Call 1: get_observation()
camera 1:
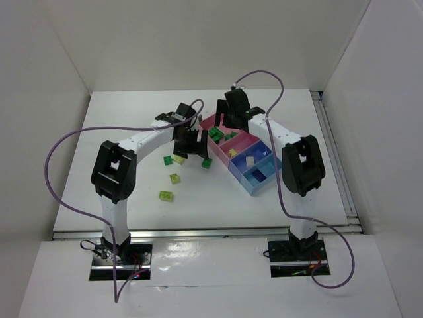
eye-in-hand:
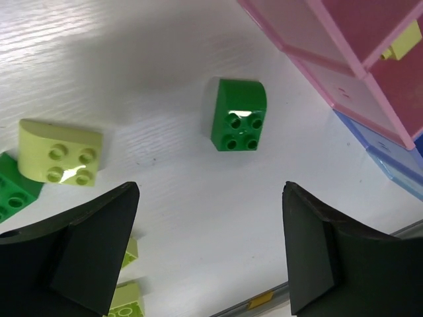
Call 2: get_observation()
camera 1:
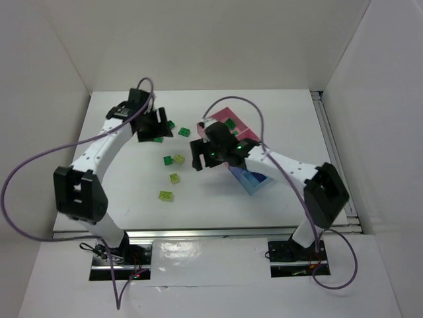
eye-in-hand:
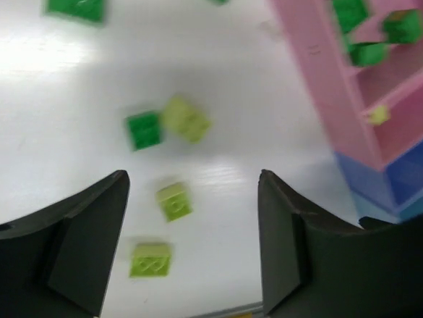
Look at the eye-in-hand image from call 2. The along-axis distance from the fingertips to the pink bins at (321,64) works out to 6.5in.
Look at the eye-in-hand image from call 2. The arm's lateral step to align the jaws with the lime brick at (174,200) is 0.6in to the left.
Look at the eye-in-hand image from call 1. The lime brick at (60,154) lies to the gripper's left.
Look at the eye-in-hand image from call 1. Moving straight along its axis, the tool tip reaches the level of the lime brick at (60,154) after 0.7in.
